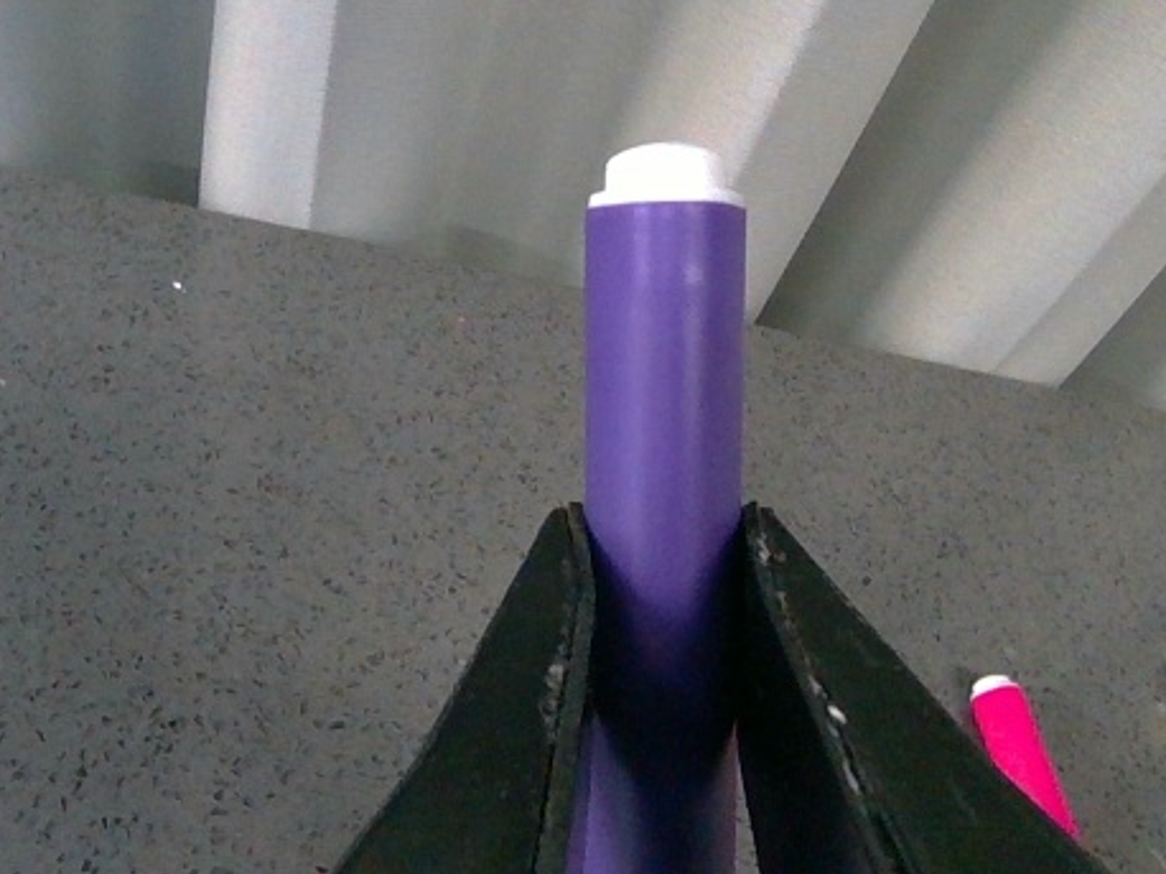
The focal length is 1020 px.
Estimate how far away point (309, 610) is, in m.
0.276
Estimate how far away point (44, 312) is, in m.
0.328
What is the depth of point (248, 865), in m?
0.224
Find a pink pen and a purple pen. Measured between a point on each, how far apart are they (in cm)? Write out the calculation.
Pink pen: pixel (1004, 717), depth ≈ 30.7 cm
Purple pen: pixel (665, 281), depth ≈ 8.9 cm
Difference in the image plane ≈ 17.4 cm
Depth difference = 30.7 − 8.9 = 21.8 cm
Straight-line distance = √(difference in the image plane² + depth difference²) = √(17.4² + 21.8²) = 27.9 cm
